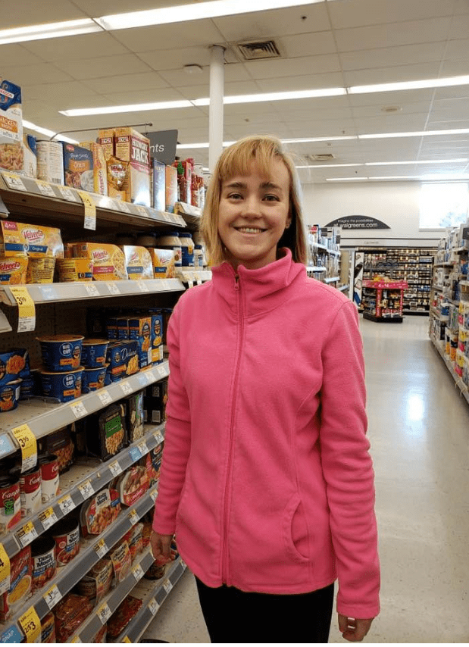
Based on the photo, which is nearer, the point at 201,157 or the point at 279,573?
the point at 279,573

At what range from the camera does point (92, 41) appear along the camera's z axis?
5.86 meters

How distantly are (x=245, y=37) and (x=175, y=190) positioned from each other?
165 inches

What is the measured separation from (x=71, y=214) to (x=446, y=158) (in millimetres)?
12261

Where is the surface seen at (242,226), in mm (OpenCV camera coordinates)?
(18, -235, 1210)

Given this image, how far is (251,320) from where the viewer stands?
1.20m

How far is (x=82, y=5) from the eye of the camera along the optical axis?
5.04 metres

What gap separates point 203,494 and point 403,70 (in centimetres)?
707

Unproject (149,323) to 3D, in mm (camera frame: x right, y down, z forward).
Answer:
(-401, 2, 2354)

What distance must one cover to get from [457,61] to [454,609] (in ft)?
21.2

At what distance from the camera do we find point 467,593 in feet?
8.16

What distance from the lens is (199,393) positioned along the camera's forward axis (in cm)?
120

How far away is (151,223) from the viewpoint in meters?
2.61

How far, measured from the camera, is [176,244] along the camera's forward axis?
253 centimetres

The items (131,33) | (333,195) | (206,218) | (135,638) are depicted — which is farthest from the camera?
(333,195)

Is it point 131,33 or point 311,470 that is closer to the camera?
point 311,470

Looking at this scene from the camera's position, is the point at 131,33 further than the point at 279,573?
Yes

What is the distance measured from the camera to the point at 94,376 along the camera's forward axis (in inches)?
74.0

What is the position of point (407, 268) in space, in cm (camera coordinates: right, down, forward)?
(593, -189, 1711)

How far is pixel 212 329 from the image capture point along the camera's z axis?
1.24m

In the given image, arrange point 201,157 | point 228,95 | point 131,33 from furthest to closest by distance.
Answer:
point 201,157
point 228,95
point 131,33

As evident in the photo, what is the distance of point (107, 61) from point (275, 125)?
3963 mm

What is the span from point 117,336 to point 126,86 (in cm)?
640
